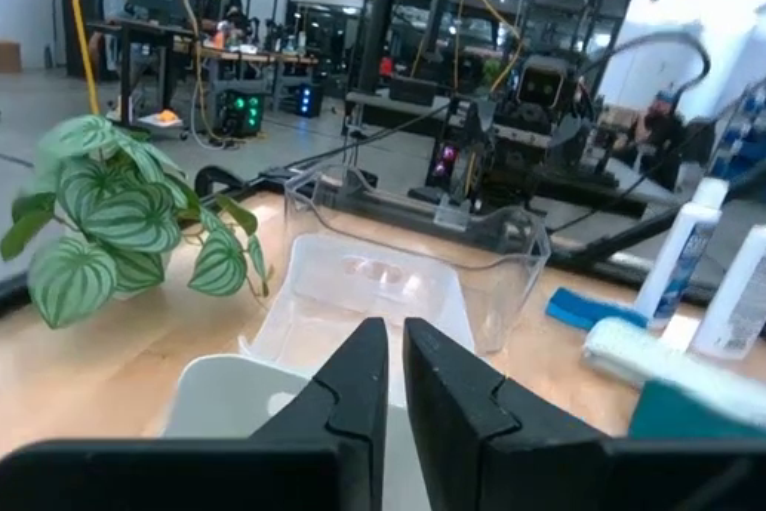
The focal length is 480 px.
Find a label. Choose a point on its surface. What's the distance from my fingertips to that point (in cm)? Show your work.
Where the fingertips would meet: at (392, 334), depth ≈ 11.0 cm
Label: at (694, 246), depth ≈ 53.8 cm
Forward = object depth - fingertip depth = 53.8 - 11.0 = 42.8 cm
Right of the fingertips ≈ 38.2 cm
Down from the fingertips ≈ -2.3 cm
Distance = √(forward² + right² + down²) = √(42.8² + 38.2² + (-2.3)²) = 57.4 cm
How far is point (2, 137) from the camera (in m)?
3.604
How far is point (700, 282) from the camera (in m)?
0.693
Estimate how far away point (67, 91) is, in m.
5.250
